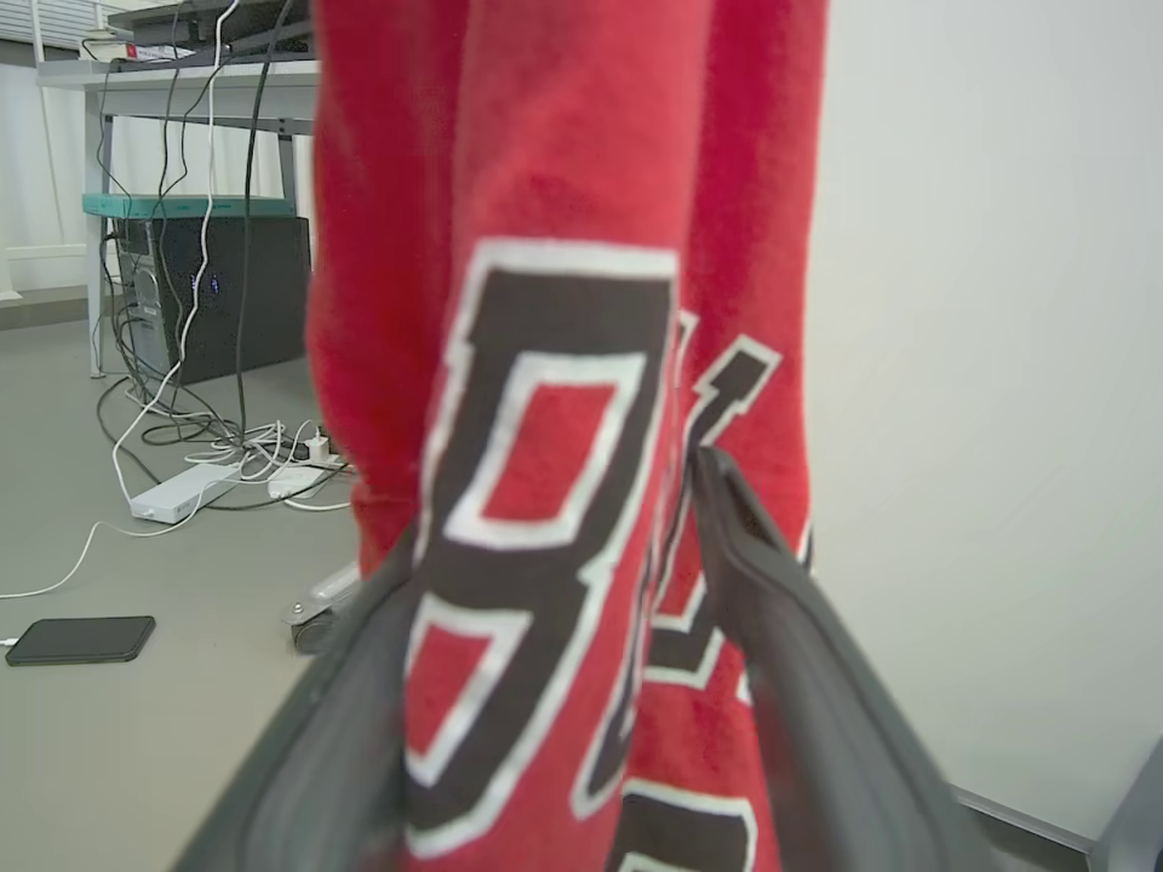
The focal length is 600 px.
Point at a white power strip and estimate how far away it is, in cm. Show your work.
Pixel: (178, 491)
Endpoints: (138, 518), (239, 466)
Size in pixels = sqrt((239 - 138)^2 + (518 - 466)^2) = 114 px
True size ≈ 21.5 cm
Distance from the camera = focal length * true size / size in pixels = 600 * 21.5 / 114 = 113.2 cm
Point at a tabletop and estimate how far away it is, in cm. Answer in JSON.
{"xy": [178, 75], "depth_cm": 98.6}
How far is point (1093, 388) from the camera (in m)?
0.475
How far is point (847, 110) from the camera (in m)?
0.501
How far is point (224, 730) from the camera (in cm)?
70.4
